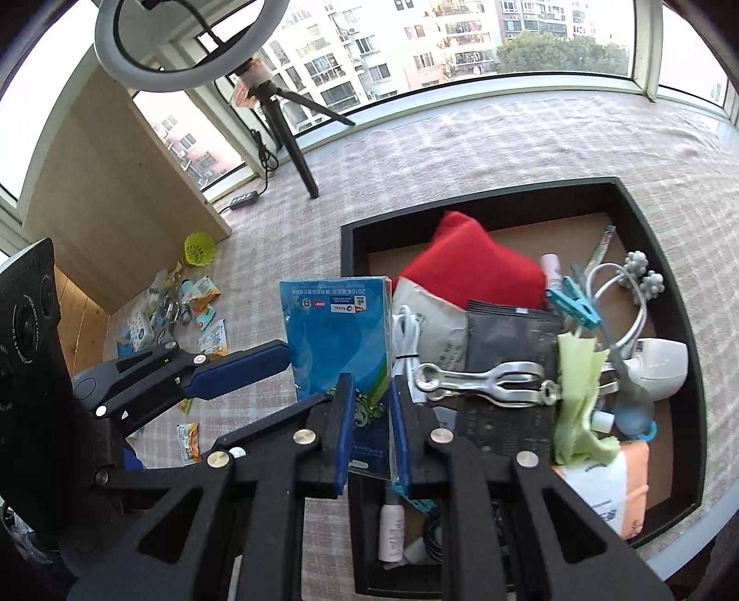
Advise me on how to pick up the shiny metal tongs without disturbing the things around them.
Grip the tongs across their narrow middle and lift them straight up slowly.

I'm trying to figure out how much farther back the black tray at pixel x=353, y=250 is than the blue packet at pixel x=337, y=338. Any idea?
5.5 inches, approximately.

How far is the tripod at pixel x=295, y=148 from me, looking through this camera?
That's 13.1 inches.

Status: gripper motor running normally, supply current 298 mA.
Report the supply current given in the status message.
298 mA

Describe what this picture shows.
A black gripper holds a flat blue package over a black-rimmed tray of assorted household items on a checked cloth, beside windows looking out on apartment buildings.

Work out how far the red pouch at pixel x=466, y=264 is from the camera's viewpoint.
I'd say 8.7 inches.

